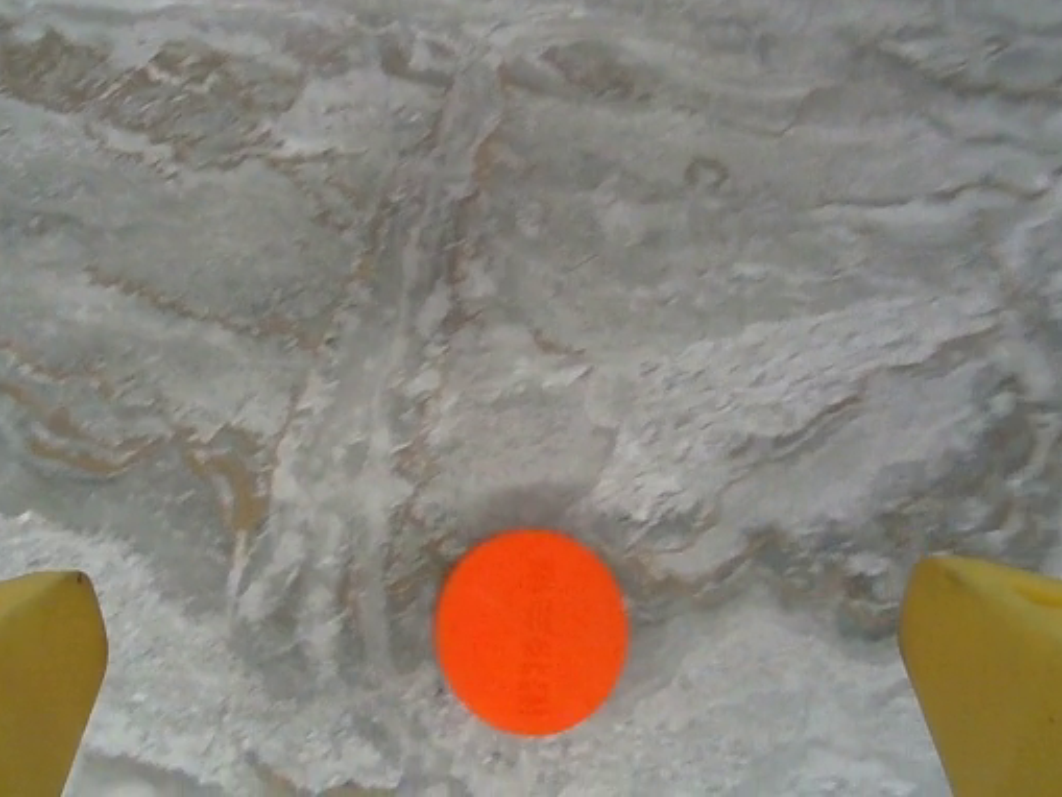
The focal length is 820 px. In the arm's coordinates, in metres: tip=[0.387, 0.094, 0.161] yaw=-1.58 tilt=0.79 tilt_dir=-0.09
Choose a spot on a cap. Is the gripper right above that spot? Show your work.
Cap: at (531, 629)
Spot straight below the gripper: (463, 595)
Offset right in the picture ≈ 0.017 m
Offset up in the picture ≈ -0.009 m
Picture right, in the arm's axes = (cos(yaw), sin(yaw)) = (cos(-1.58), sin(-1.58)) = (-0.009, -1.000)
Picture up, in the arm's axes = (-sin(yaw), cos(yaw)) = (1.000, -0.009)
Move = offset right × picture right + offset up × picture up = 0.017 × (-0.009, -1.000) + (-0.009) × (1.000, -0.009) = (-0.009, -0.017) m
New position = tip + move = (0.387, 0.094) + (-0.009, -0.017) = (0.378, 0.077) m
Distance to move = √((-0.009)² + (-0.017)²) = 0.019 m
Lined up (within 0.02 m)? 0.019 < 0.02, so yes
